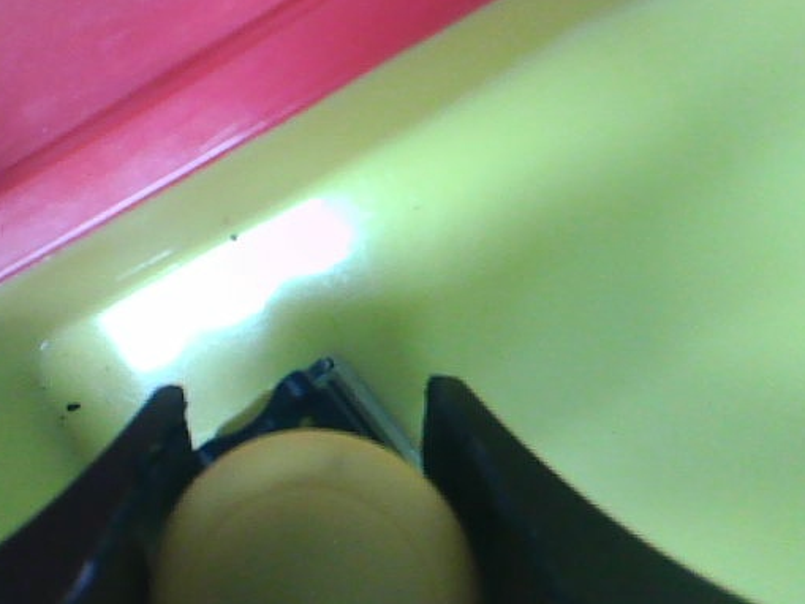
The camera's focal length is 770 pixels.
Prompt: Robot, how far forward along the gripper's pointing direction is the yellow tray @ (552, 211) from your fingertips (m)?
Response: Still 0.055 meters.

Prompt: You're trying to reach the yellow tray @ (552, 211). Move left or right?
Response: Right!

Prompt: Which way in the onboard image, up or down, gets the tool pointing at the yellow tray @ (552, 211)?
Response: Go up.

